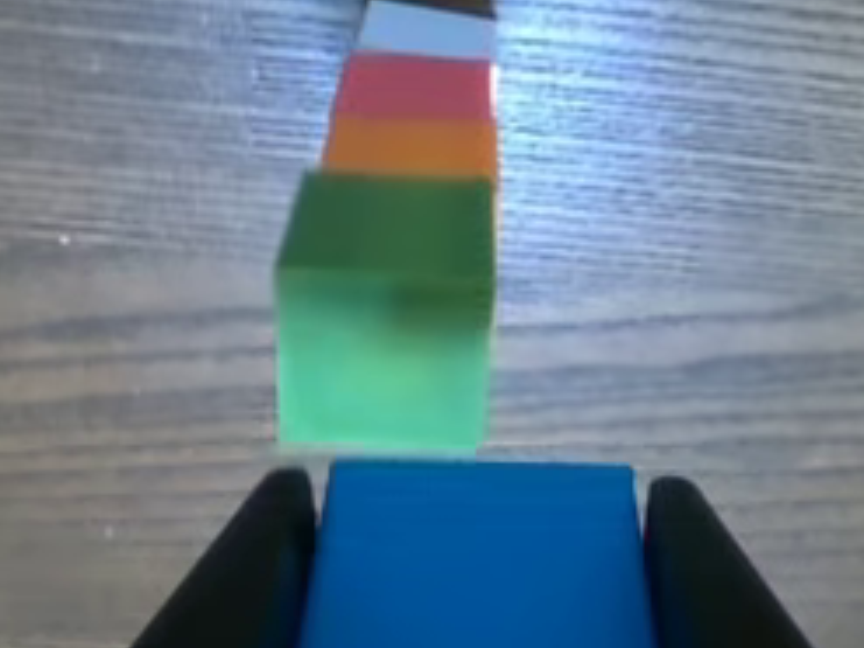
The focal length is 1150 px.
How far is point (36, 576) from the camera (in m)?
0.289
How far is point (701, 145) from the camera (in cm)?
23.5
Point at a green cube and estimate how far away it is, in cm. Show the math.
Pixel: (386, 267)
Endpoints: (279, 307), (492, 317)
Size in the image = √((492 − 279)² + (317 − 307)²) = 213 px
True size ≈ 2.5 cm
Depth = focal length × true size / size in the image = 1150 × 2.5 / 213 = 13.5 cm
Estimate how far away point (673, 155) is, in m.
0.237
